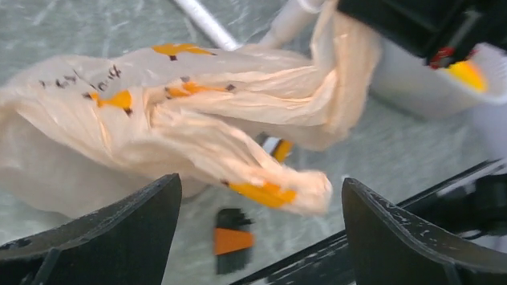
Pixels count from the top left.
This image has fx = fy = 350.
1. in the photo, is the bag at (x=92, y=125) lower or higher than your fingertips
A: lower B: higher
B
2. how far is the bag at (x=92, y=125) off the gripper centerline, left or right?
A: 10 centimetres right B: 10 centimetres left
B
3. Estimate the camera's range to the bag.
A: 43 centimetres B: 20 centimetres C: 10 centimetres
B
